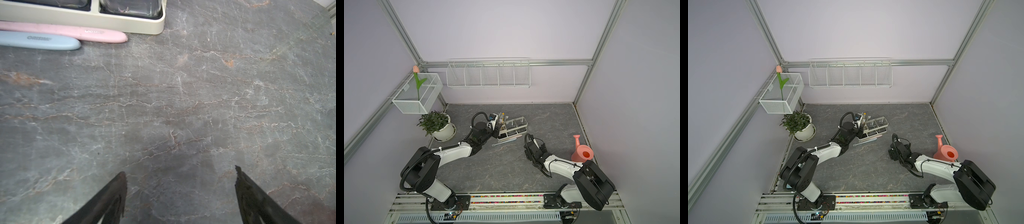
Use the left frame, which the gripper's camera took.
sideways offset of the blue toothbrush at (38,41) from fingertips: left by 0.141 m
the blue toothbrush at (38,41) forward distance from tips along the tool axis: 0.075 m
